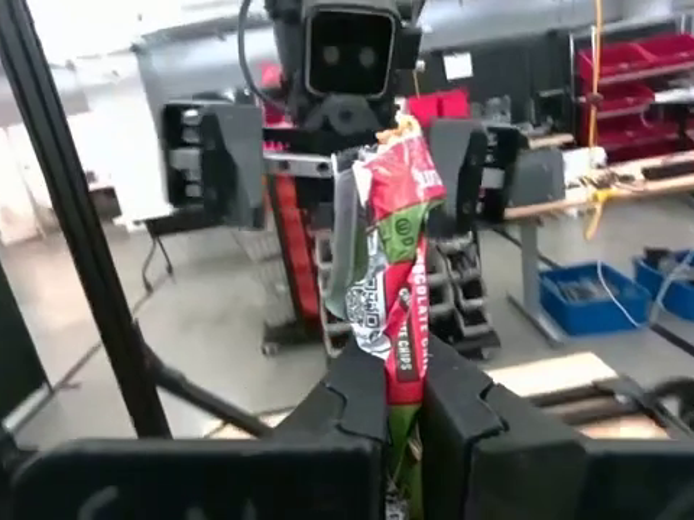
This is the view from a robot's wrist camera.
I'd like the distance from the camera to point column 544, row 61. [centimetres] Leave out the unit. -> 449.3
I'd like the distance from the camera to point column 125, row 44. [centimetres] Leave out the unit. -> 453.0
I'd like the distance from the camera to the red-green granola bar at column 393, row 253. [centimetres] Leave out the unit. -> 8.6
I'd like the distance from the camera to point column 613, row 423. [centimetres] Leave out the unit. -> 68.2
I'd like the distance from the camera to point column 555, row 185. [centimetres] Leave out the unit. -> 222.0
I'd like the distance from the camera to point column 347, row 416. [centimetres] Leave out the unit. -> 6.2
